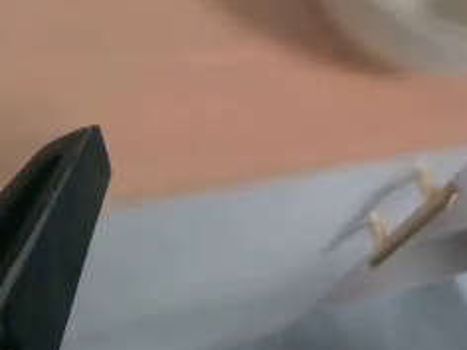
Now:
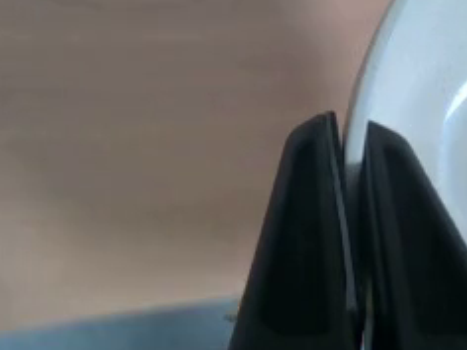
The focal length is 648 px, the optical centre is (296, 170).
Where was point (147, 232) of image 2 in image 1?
[347, 86]
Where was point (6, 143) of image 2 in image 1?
[256, 41]
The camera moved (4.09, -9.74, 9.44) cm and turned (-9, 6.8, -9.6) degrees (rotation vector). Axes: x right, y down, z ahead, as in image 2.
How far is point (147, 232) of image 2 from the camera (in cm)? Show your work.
Same point in image 1: (347, 86)
Lens distortion: small
With the camera's turn undone = (347, 86) rotated by (9, -6.8, 9.6) degrees = (293, -16)
Disparity in y = -16 - 232 = -248 px
Pixels from centre = -16 - 170 = -186 px
Depth = (focal length * move down - pixels from centre * move ahead) / disparity = (648 * (-9.74) - (-186) * 9.44) / (-248) = (-6311.52 - (-1755.84)) / (-248) = -4555.68 / (-248) = 18.4 cm
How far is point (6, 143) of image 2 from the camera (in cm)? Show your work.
Same point in image 1: (256, 41)
Lens distortion: small
With the camera's turn undone = (256, 41) rotated by (9, -6.8, 9.6) degrees = (207, -83)
Disparity in y = -83 - 143 = -226 px
Pixels from centre = -83 - 170 = -253 px
Depth = (focal length * move down - pixels from centre * move ahead) / disparity = (648 * (-9.74) - (-253) * 9.44) / (-226) = (-6311.52 - (-2388.32)) / (-226) = -3923.2 / (-226) = 17.4 cm
